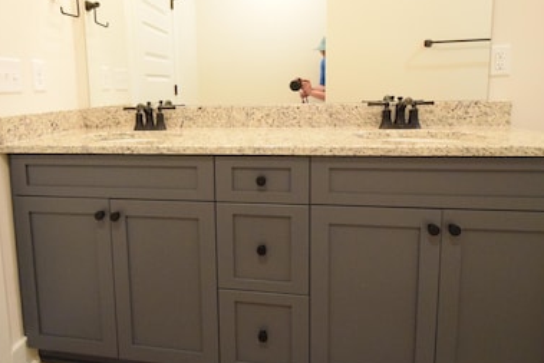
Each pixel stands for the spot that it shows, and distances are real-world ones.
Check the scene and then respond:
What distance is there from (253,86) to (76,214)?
3.16ft

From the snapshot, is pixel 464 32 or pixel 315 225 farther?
pixel 464 32

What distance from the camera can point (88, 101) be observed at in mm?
1753

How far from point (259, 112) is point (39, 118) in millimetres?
966

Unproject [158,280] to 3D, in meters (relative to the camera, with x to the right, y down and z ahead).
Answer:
(-0.42, 0.36, 1.40)

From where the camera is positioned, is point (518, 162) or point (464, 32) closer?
point (518, 162)

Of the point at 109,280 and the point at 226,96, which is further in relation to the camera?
the point at 226,96

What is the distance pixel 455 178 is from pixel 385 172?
0.19 meters

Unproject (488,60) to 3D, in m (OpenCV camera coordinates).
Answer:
(0.86, -0.50, 1.74)

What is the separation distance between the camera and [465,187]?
1.30 m

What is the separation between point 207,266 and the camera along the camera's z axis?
4.53ft

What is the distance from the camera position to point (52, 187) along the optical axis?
1.32m

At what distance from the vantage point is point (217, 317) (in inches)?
56.2

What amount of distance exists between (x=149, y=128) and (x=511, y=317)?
59.3 inches

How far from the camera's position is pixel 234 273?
4.55ft

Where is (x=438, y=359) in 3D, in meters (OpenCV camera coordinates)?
(0.50, 0.55, 1.43)

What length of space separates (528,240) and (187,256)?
3.43ft

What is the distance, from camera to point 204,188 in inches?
52.0

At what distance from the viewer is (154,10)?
1.76 meters

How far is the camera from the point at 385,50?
68.7 inches

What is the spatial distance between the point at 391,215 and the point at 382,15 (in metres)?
0.91
